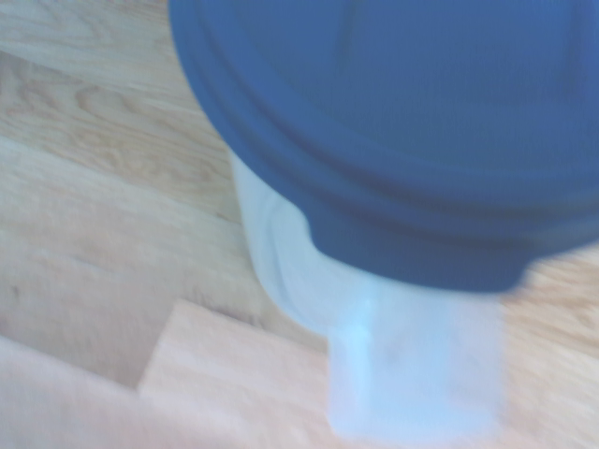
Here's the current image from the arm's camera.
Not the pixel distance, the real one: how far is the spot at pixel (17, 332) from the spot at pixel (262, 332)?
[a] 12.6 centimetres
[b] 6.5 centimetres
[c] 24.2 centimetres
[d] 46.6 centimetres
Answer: [a] 12.6 centimetres
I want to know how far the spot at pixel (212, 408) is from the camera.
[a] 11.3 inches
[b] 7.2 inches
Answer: [a] 11.3 inches
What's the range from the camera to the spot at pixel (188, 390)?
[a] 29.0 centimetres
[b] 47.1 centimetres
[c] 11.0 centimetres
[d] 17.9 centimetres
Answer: [a] 29.0 centimetres
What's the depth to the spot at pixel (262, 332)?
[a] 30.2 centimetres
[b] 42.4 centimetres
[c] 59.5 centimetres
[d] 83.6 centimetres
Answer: [a] 30.2 centimetres
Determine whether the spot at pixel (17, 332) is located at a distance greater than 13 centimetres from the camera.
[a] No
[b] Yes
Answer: [b] Yes
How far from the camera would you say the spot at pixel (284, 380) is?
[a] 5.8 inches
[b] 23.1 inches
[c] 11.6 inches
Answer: [c] 11.6 inches
